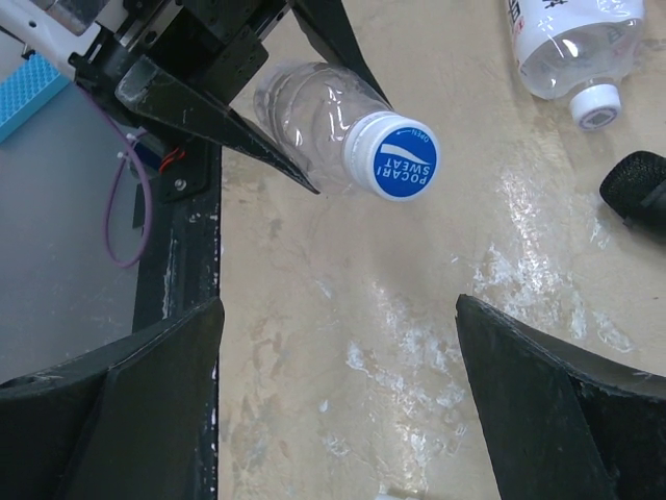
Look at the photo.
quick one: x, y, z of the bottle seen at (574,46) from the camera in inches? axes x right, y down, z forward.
(6.7, -6.0, 11.5)

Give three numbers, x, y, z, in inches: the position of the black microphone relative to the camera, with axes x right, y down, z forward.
(7.5, -1.8, 10.3)

